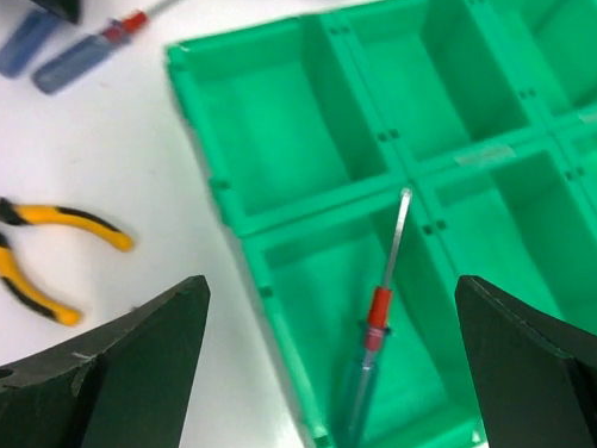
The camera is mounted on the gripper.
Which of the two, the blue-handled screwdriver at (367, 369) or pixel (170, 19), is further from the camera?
Farther: pixel (170, 19)

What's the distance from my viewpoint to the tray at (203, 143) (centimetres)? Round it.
About 30 centimetres.

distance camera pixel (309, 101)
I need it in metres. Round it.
Its depth is about 0.40 metres.

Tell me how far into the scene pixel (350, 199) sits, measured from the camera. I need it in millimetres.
About 297 millimetres from the camera.

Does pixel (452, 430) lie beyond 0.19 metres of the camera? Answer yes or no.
yes

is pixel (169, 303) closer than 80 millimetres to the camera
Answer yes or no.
no

